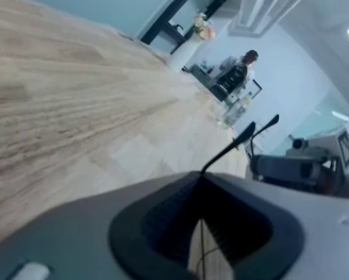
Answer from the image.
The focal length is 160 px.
1. depth of point (235,21)
Report lengths in centimetres. Tell me briefly.
Around 212 cm.
2. Is the distance from the camera to point (56,116) smaller than the distance from the camera to point (313,4)? Reply YES or NO.
YES.
3. Checking: how far is point (291,170) from my camera right now (centimetres)? Tell me briefly.
About 17 cm from the camera.
4. Between point (214,3) and point (185,155), which is at greater depth? Tell me briefly.
Probably point (214,3).
